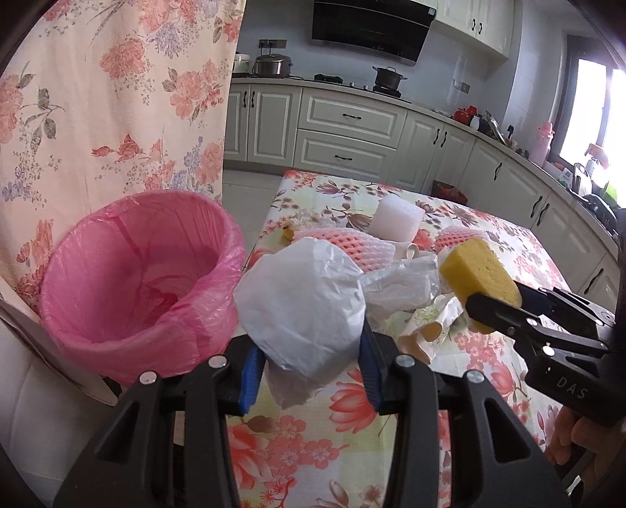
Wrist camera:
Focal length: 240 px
**Question:** Estimate how far from the lens pixel (240, 342) is. In cm, please. A rough figure will do.
**Answer:** About 9 cm.

**Question:** How long would a straight line from pixel (400, 205) to pixel (240, 342) be in cm? A rough figure will do.
**Answer:** 32 cm

**Question:** Could you estimate how far pixel (163, 340) is from the camera in cm? A rough figure will do.
**Answer:** It's 14 cm away.

**Question:** please estimate depth for pixel (459, 198)
In cm, please. A rough figure will do.
**Answer:** 147 cm.

**Question:** I want to know how far pixel (351, 101) is from the camera. In cm, please. A rough figure will do.
**Answer:** About 138 cm from the camera.

